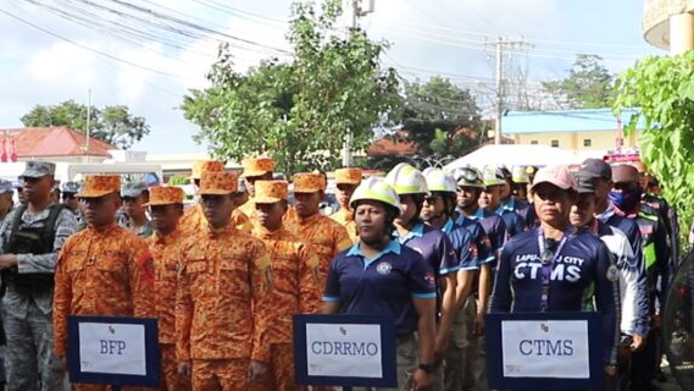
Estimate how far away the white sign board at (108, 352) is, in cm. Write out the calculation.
Endpoints: (78, 348), (146, 348)
Real size ≈ 36.1 cm
Apparent size = 146 − 78 = 68 px
Focal length ≈ 1020 px
Depth = focal length × real size ÷ apparent size = 1020 × 36.1 ÷ 68 = 541.5 cm
